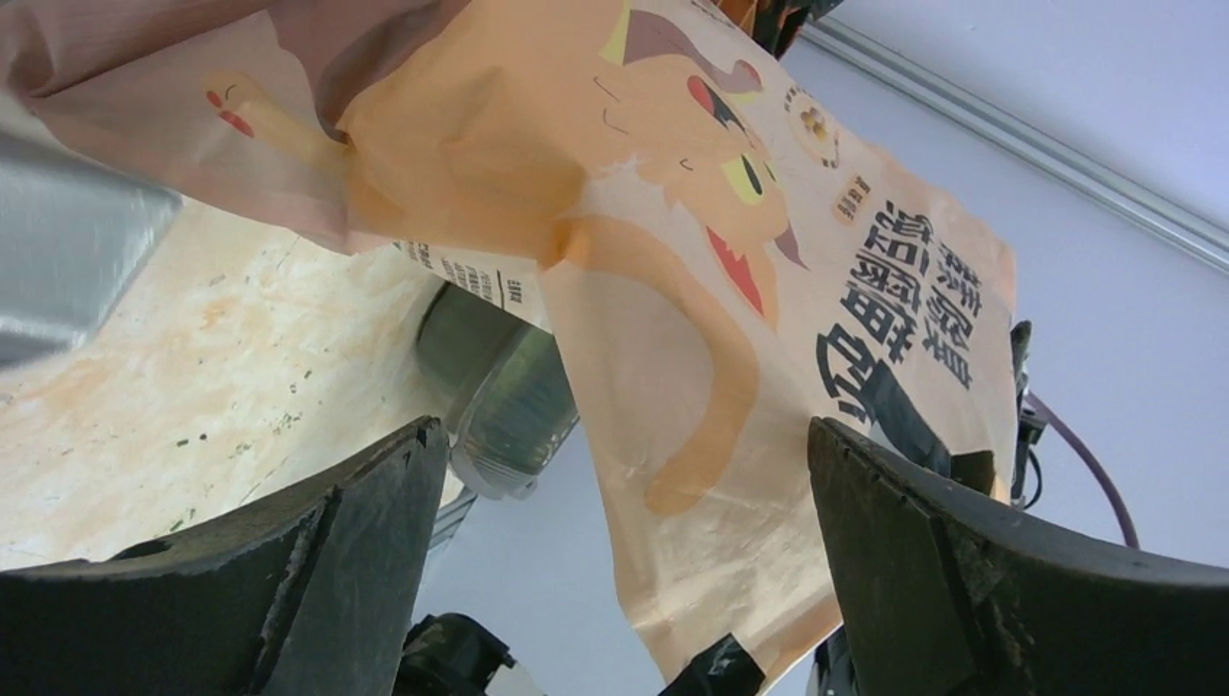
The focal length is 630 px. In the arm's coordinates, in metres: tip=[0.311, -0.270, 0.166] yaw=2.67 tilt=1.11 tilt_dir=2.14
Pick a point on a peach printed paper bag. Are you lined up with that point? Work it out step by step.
Peach printed paper bag: at (577, 141)
Spot straight below the gripper: (624, 429)
Gap right in the image ~ 0.051 m, after correcting for the viewing angle (in raw pixels, the point is left of the landing spot)
Gap up in the image ~ 0.017 m
Image right, in the arm's axes = (cos(yaw), sin(yaw)) = (cos(2.67), sin(2.67)) = (-0.891, 0.454)
Image up, in the arm's axes = (-sin(yaw), cos(yaw)) = (-0.454, -0.891)
Move = gap right * image right + gap up * image up = 0.051 * (-0.891, 0.454) + 0.017 * (-0.454, -0.891) = (-0.053, 0.008) m
Target = tip + move = (0.311, -0.270) + (-0.053, 0.008) = (0.258, -0.262) m
Distance to move = sqrt((-0.053)**2 + 0.008**2) = 0.054 m
Lined up (within 0.02 m)? 0.054 >= 0.02, so no
